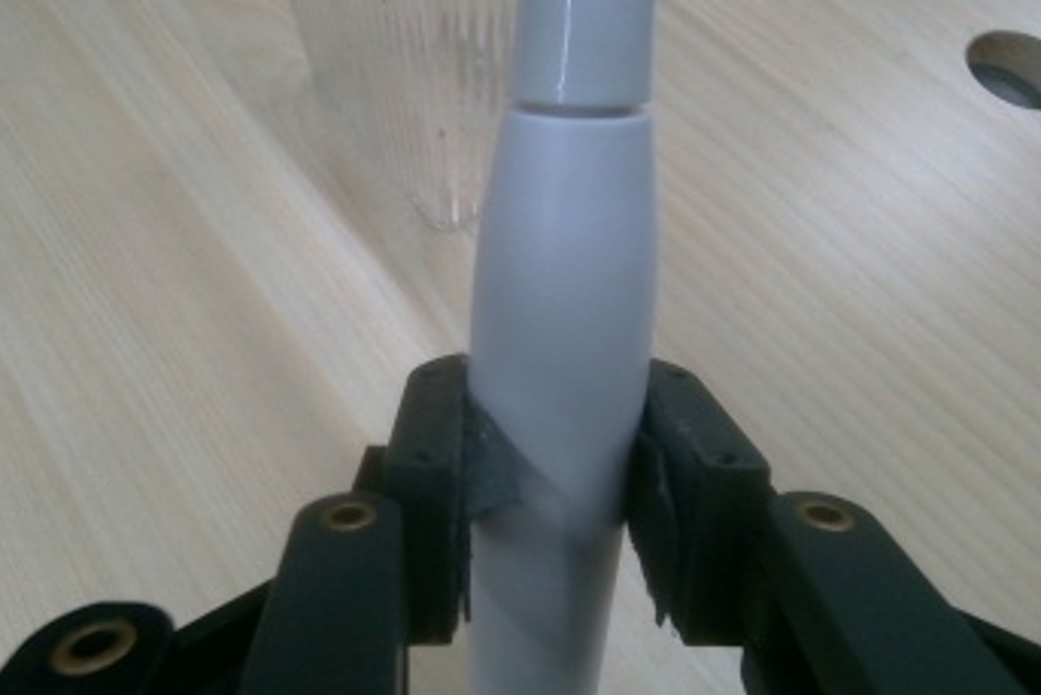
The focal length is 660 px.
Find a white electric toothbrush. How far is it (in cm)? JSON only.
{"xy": [562, 295], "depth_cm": 7.8}
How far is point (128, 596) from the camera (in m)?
0.188
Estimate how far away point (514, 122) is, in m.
0.076
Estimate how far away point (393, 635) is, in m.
0.053
